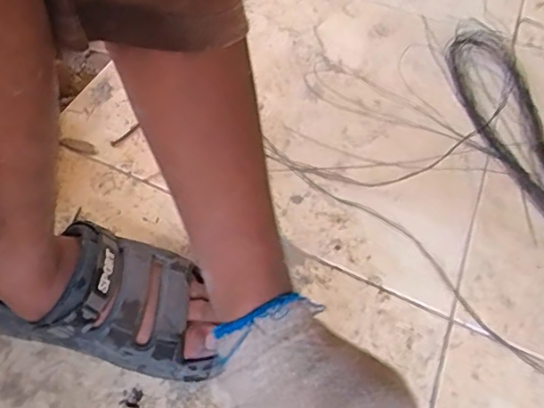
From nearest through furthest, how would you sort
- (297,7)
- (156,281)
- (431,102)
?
1. (156,281)
2. (431,102)
3. (297,7)

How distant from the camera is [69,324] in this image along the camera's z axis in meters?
0.431

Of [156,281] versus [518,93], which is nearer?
[156,281]

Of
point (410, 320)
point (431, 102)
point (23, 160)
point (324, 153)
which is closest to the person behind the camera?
point (23, 160)

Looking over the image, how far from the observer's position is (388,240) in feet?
2.038

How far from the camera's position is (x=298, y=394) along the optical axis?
0.286 m

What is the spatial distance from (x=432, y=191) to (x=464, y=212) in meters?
0.040

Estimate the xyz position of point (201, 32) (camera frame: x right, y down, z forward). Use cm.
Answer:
(-3.6, -8.8, 26.9)

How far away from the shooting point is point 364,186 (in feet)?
2.177

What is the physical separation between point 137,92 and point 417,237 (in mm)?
409

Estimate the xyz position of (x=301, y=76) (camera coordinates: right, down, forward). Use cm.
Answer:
(3.6, -17.5, 74.9)

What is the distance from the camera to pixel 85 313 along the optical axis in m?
0.432

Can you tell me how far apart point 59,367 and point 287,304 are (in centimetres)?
28.0

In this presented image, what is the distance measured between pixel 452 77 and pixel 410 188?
0.214 meters

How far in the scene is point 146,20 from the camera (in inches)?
10.34

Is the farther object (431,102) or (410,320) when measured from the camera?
(431,102)

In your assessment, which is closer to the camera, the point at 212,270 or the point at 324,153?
the point at 212,270

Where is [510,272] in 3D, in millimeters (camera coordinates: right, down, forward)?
(238, 68, 633)

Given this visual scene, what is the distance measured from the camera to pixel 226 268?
0.990ft

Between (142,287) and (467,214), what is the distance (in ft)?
1.239

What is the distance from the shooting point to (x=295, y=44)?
791mm

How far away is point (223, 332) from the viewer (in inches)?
12.44

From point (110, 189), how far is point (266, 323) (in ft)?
1.192
